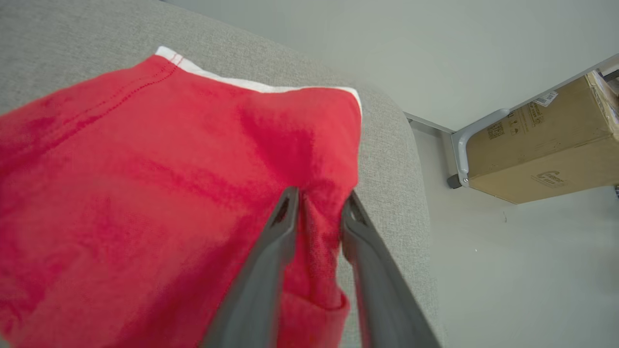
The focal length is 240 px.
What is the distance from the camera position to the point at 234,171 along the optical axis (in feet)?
0.47

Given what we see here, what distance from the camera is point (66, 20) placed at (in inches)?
5.47

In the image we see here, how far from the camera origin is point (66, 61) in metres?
0.13

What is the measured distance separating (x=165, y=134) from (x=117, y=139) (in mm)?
23

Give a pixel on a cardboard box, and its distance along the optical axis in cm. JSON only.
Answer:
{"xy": [541, 140], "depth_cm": 57.3}

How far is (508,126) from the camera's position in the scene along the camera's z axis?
0.66 m

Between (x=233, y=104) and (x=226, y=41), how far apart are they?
0.08m

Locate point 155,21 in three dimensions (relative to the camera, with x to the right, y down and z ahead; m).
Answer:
(-0.115, -0.113, 0.172)

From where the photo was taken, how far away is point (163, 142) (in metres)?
0.13

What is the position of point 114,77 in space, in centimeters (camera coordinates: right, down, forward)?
(-11.6, -5.7, 13.7)

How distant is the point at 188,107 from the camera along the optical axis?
150 mm

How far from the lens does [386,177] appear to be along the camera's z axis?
228mm

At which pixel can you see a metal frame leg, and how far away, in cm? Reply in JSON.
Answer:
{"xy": [459, 154], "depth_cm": 75.4}

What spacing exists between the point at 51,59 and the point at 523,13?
59.5 centimetres

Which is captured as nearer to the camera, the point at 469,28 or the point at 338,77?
the point at 338,77

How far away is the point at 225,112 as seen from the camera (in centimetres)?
15.6

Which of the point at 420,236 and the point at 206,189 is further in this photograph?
the point at 420,236

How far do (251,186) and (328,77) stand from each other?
0.16 metres

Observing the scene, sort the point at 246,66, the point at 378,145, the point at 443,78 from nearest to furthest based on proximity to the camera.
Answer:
the point at 246,66 < the point at 378,145 < the point at 443,78
